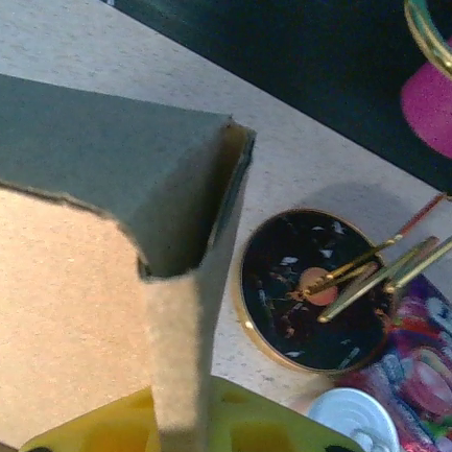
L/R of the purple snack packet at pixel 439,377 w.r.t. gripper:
right
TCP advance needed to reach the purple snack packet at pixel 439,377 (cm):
19.7
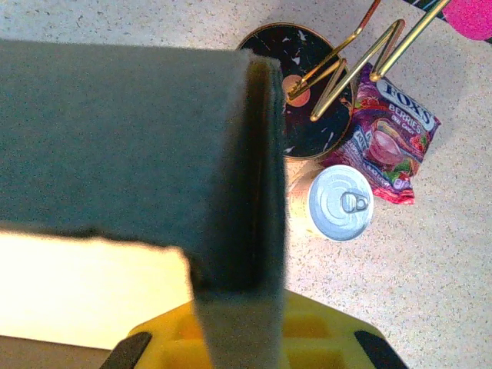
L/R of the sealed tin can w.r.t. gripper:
right
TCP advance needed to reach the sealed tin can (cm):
19.1
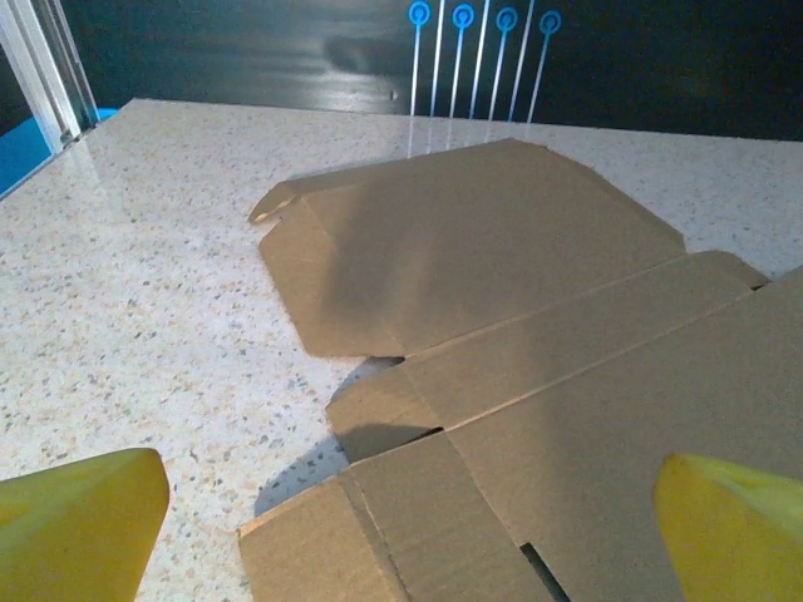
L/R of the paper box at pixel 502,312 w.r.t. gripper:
right
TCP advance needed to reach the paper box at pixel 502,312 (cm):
14.9
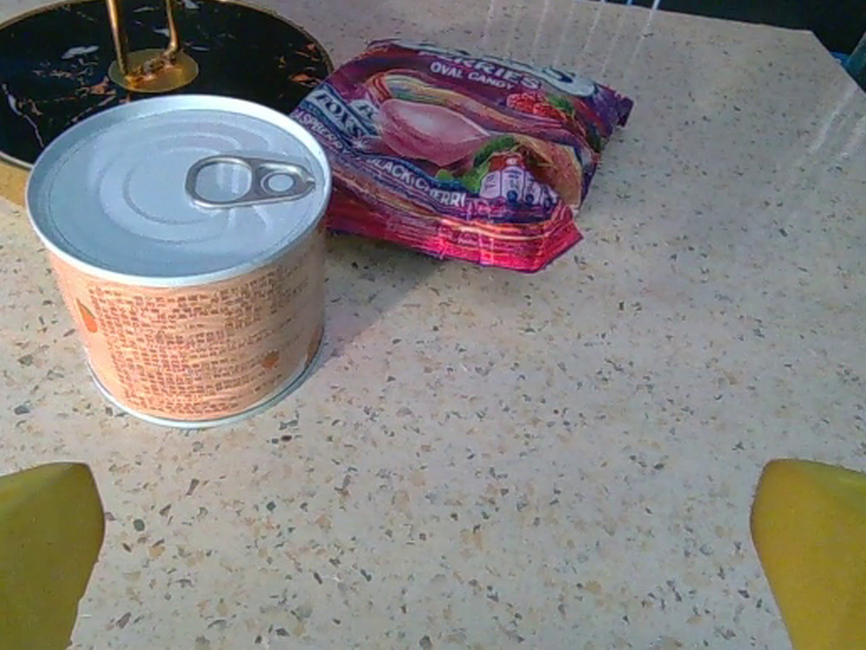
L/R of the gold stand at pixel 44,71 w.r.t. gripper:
left
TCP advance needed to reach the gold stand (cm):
20.5
